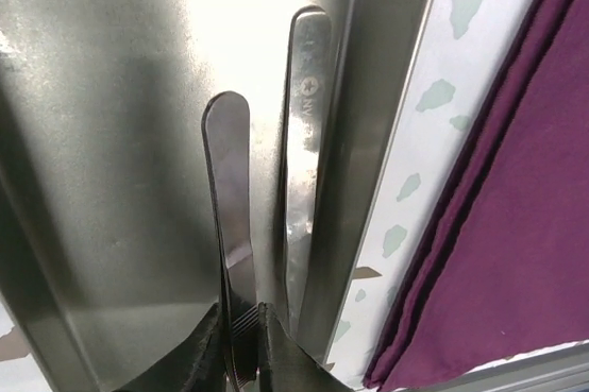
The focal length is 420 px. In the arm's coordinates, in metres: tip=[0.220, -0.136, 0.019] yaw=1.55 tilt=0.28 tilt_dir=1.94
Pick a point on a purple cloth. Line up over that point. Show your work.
Purple cloth: at (501, 284)
Spot straight below the gripper: (245, 307)
Error right in the image ≈ 0.130 m
Error up in the image ≈ -0.032 m (measured in the arm's xy plane; from this camera angle, the point appears above the landing spot)
Image right, in the arm's axes = (cos(yaw), sin(yaw)) = (cos(1.55), sin(1.55)) = (0.021, 1.000)
Image up, in the arm's axes = (-sin(yaw), cos(yaw)) = (-1.000, 0.021)
Move = error right · image right + error up · image up = 0.130 · (0.021, 1.000) + (-0.032) · (-1.000, 0.021) = (0.035, 0.129) m
Goal = tip + move = (0.220, -0.136) + (0.035, 0.129) = (0.255, -0.007) m
Distance to move = √(0.035² + 0.129²) = 0.134 m
Lined up already (within 0.02 m)? 0.134 ≥ 0.02, so no
